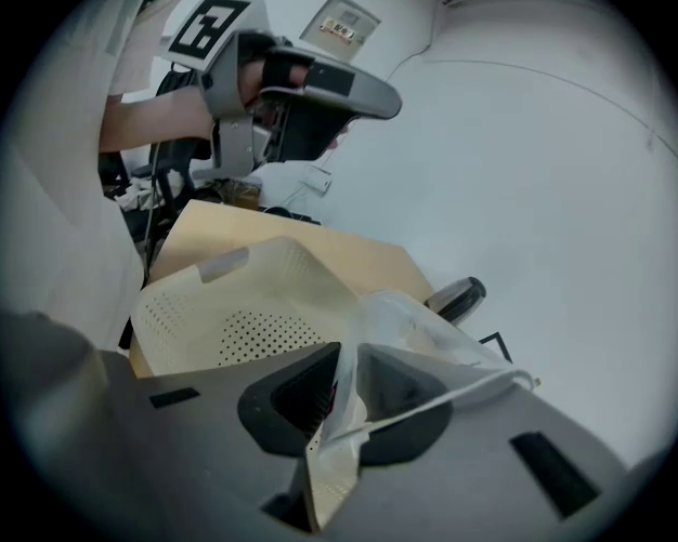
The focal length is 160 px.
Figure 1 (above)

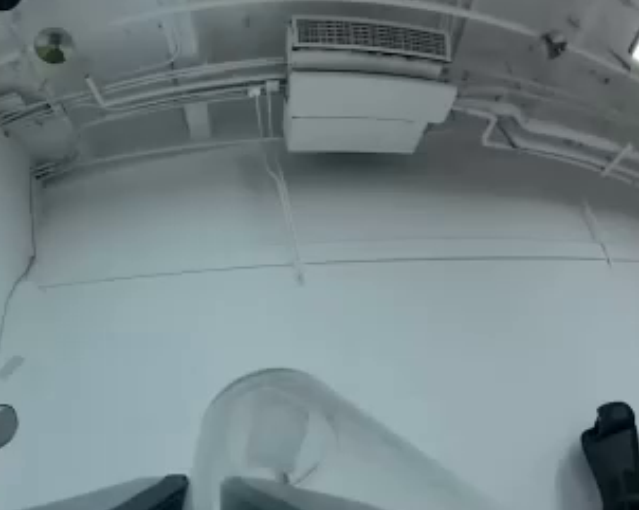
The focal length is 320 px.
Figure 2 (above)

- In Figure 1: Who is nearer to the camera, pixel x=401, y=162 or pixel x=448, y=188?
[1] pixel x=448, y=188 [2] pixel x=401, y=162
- 1
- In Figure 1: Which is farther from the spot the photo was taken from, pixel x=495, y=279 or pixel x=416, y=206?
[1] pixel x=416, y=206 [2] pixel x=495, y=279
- 1
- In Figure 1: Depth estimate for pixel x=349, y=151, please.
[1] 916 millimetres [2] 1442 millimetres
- 2
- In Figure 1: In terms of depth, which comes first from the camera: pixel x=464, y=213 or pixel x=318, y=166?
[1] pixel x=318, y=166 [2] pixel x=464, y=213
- 2
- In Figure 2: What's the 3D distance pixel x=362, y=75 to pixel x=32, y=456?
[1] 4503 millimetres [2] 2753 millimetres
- 2
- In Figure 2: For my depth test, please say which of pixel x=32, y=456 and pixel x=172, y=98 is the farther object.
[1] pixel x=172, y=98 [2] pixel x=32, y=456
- 1
